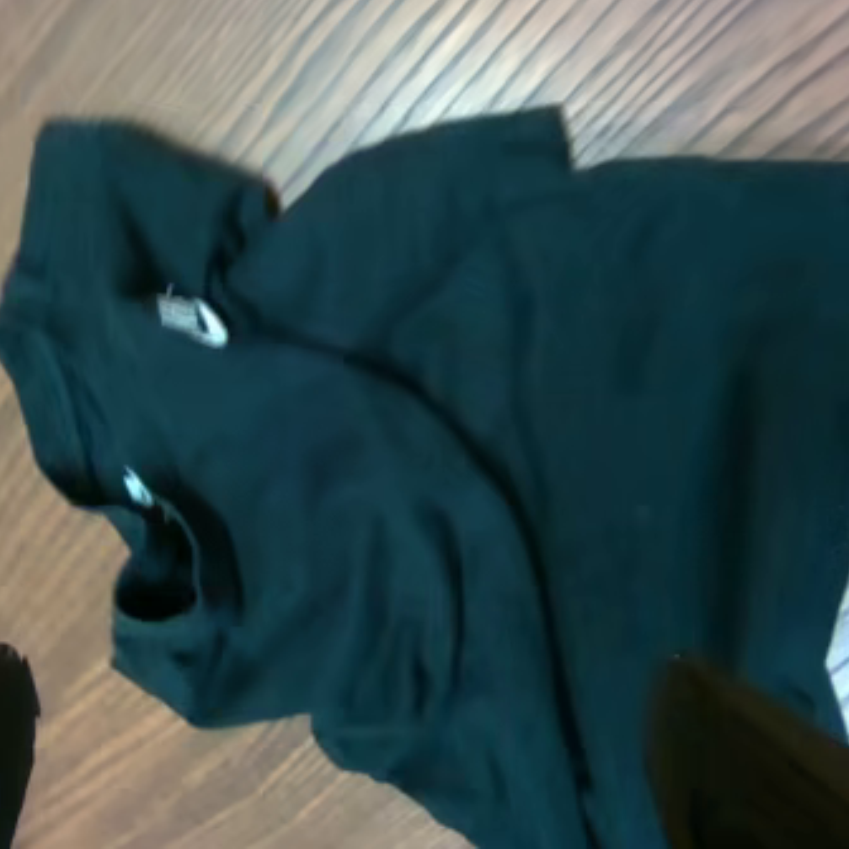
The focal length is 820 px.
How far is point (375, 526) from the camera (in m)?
0.333
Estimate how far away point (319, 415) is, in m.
0.334
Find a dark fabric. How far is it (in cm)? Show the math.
Position in the image: (504, 461)
Edges: (386, 778), (460, 123)
Apparent size = sqrt((460 - 386)^2 + (778 - 123)^2) = 659 px
Physical size ≈ 26.8 cm
Distance = focal length * physical size / apparent size = 820 * 26.8 / 659 = 33.3 cm
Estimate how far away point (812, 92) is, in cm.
26.7
